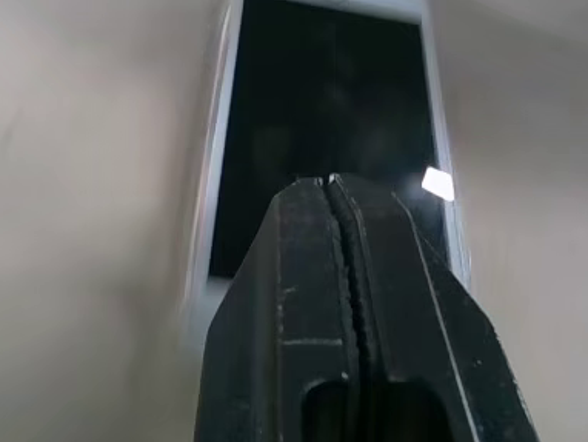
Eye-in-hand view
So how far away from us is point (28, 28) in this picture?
About 15.5 cm.
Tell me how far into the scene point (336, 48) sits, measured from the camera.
About 15.9 cm.
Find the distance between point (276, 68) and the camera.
About 15.0 cm.
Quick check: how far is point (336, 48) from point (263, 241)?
About 9.9 cm.
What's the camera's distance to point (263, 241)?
About 7.3 cm.
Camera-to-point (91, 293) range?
About 11.7 cm.
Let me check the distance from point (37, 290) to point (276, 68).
About 7.7 cm.
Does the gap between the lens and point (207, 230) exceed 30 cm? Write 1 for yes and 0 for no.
0
